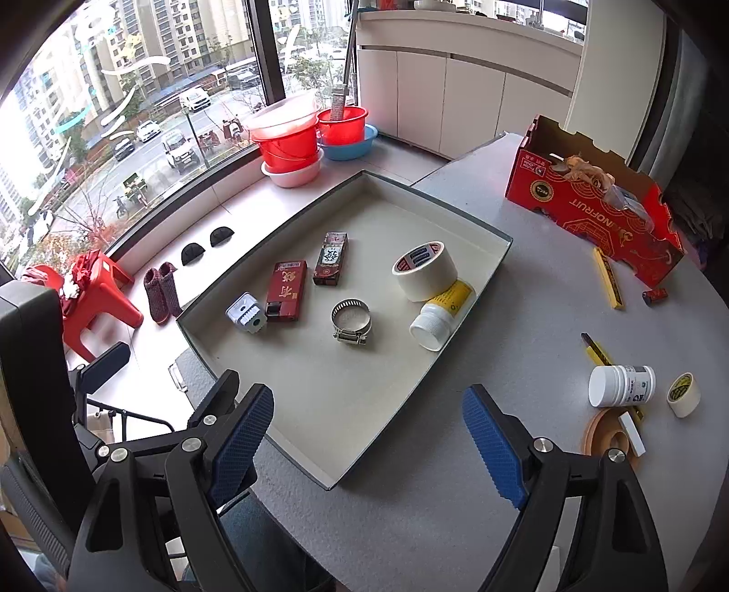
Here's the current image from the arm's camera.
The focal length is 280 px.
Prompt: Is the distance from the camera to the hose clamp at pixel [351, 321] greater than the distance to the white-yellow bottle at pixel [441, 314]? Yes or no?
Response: Yes.

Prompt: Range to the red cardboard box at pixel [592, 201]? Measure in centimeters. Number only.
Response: 25.8

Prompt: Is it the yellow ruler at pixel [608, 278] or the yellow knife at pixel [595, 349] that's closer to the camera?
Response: yellow knife

